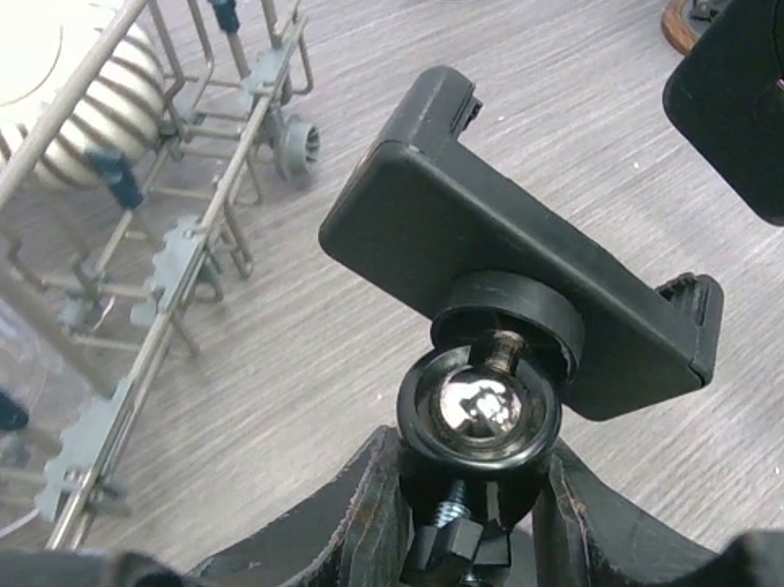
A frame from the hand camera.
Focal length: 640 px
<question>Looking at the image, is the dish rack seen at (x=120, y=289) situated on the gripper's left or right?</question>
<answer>Left</answer>
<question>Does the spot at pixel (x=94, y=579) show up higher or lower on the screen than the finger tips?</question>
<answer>Lower</answer>
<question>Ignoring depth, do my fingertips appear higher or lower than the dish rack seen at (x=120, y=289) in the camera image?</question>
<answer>Lower</answer>
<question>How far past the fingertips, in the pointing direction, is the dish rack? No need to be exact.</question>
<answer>119mm</answer>
